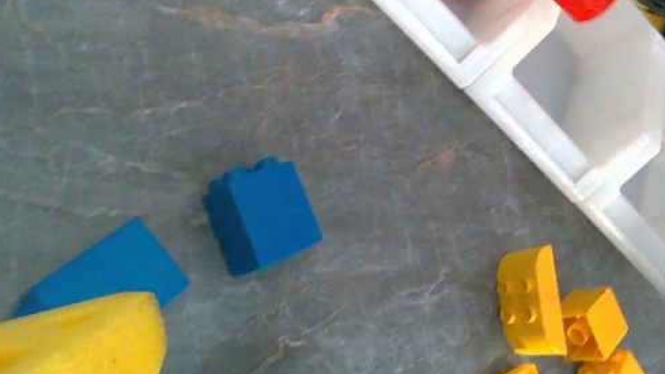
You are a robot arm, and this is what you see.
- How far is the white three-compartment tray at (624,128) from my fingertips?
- From the fingertips, the distance to the white three-compartment tray at (624,128) comes to 12.8 inches.
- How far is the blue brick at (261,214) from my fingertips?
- From the fingertips, the distance to the blue brick at (261,214) comes to 5.6 inches.
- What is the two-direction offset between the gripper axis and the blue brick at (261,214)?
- The in-plane displacement from the gripper axis to the blue brick at (261,214) amounts to 2.6 inches to the left and 2.3 inches down.
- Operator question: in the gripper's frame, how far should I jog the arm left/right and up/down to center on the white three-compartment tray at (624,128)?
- The in-plane displacement from the gripper axis to the white three-compartment tray at (624,128) amounts to 5.7 inches to the right and 3.9 inches down.
